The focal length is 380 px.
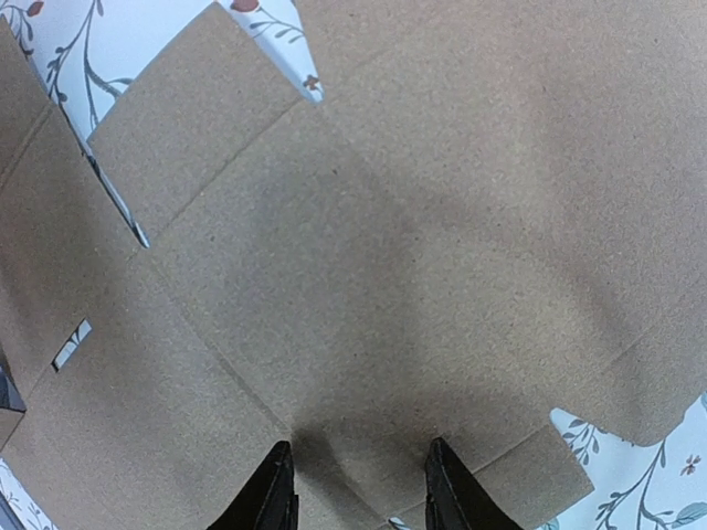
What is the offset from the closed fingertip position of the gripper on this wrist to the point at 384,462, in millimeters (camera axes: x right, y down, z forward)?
(7, 3, 3)

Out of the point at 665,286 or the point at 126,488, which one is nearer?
the point at 665,286

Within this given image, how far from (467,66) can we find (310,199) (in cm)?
5.1

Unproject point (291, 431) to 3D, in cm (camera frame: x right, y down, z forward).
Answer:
(-1.8, 4.7, 9.7)

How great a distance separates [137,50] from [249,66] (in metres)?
0.039

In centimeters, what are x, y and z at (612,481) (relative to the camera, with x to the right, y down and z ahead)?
(8.8, 7.5, 9.3)

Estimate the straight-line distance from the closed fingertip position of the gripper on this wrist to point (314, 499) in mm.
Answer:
25

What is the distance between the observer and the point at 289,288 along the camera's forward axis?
9.1 centimetres

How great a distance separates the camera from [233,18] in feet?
0.272

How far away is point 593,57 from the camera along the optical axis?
0.253 feet

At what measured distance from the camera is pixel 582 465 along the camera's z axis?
9.2 centimetres

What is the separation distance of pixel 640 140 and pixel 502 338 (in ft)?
0.221

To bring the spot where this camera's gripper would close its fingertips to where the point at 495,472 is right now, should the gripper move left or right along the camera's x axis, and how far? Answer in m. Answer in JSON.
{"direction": "right", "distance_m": 0.040}

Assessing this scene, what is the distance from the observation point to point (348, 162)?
0.283 feet

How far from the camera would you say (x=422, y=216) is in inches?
3.41

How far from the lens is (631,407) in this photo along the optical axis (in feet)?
0.291

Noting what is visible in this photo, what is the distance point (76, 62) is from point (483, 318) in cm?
14.6

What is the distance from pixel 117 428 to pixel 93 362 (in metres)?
0.025

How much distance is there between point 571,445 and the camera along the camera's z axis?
9.2 centimetres

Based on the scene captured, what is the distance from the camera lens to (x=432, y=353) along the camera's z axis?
0.298 ft

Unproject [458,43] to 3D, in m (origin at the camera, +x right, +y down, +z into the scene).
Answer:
(0.026, -0.054, 0.080)

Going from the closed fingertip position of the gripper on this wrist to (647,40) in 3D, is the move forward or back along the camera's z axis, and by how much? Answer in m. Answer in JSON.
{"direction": "back", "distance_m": 0.019}

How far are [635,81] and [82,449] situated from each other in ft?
0.732
